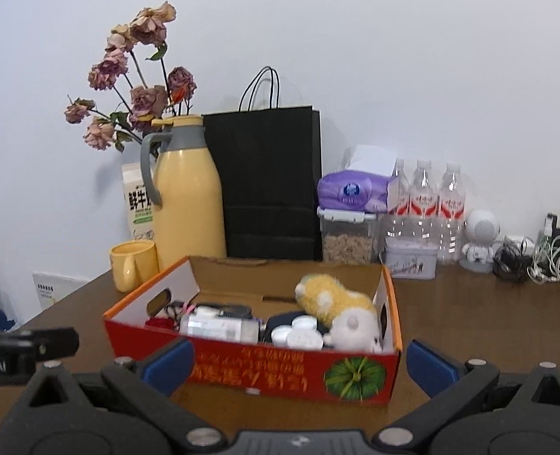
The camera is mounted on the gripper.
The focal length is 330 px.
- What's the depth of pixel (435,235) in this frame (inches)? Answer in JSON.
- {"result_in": 25.3}
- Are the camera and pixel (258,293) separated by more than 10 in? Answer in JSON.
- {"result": true}
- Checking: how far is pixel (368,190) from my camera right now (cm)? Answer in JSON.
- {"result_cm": 56.5}
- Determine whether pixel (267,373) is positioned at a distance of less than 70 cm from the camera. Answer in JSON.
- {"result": true}
